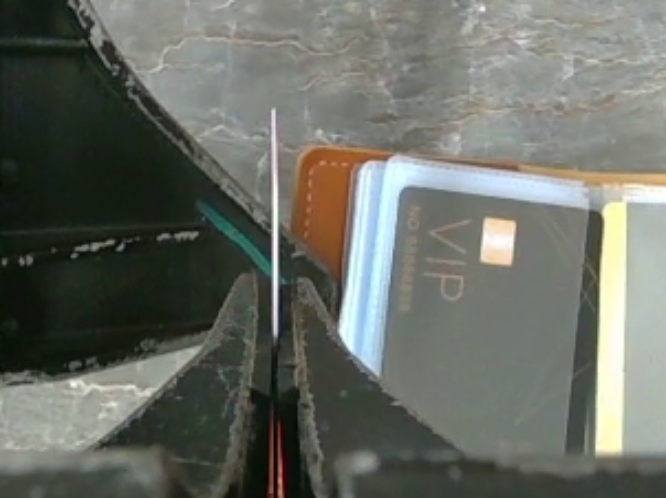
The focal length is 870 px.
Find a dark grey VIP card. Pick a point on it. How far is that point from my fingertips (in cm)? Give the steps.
Where the fingertips would meet: pixel (274, 301), depth ≈ 14.9 cm
Dark grey VIP card: pixel (495, 283), depth ≈ 21.3 cm
Forward = object depth − fingertip depth = 21.3 − 14.9 = 6.4 cm
Right of the fingertips ≈ 5.3 cm
Down from the fingertips ≈ 0.3 cm
Straight-line distance = √(forward² + right² + down²) = √(6.4² + 5.3² + 0.3²) = 8.3 cm
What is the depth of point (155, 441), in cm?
8.2
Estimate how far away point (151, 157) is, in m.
0.172
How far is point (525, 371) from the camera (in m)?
0.214
